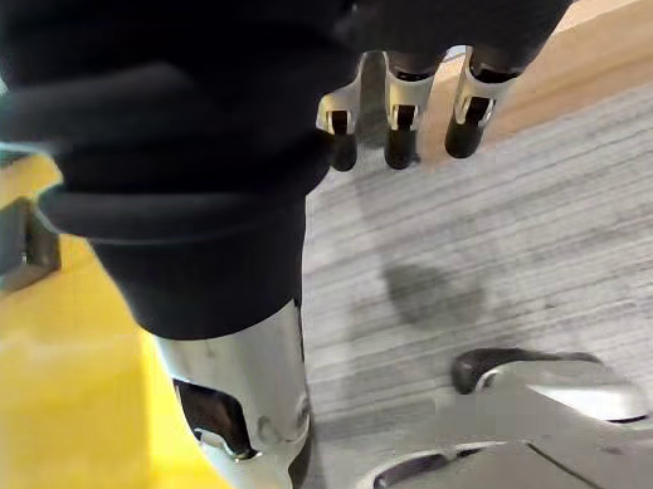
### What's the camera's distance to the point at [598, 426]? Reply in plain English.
About 14.3 cm from the camera.

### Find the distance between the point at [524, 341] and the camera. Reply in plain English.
Approximately 54.4 cm.

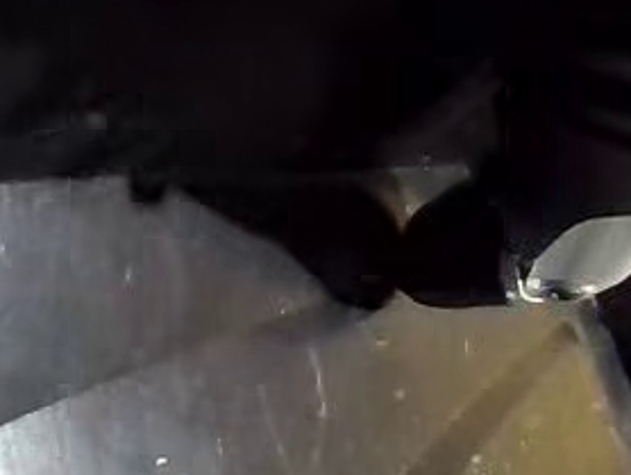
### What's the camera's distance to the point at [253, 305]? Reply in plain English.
About 9.1 cm from the camera.

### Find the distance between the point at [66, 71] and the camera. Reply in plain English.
Approximately 6.3 cm.

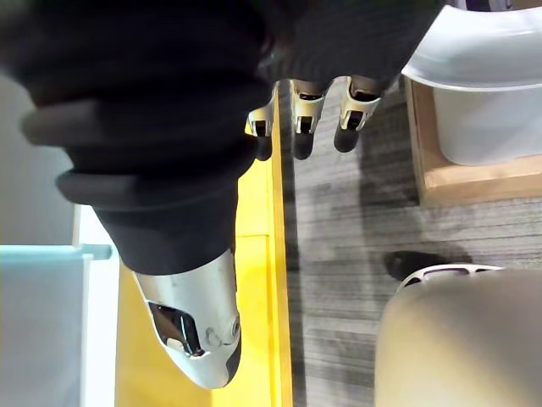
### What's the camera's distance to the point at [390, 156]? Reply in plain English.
About 61.8 cm from the camera.

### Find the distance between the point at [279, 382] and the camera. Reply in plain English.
Approximately 47.5 cm.

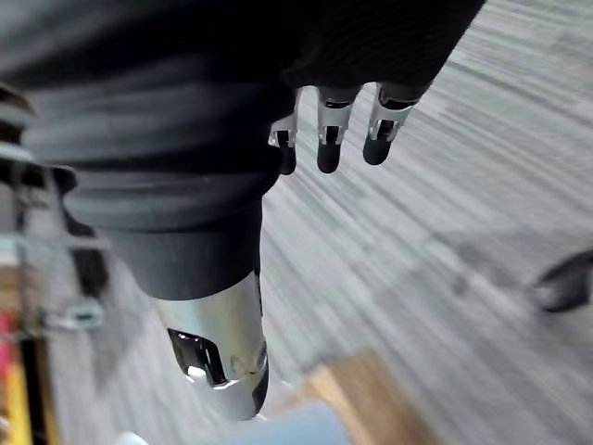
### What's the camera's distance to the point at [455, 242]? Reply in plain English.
About 61.5 cm from the camera.

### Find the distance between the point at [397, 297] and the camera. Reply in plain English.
Approximately 66.3 cm.

